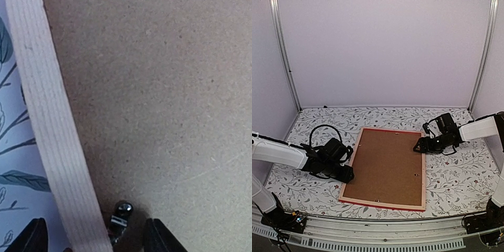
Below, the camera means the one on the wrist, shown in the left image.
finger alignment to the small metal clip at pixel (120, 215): Right: 1.2 cm, up: 0.2 cm
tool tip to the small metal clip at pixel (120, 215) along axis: 0.7 cm
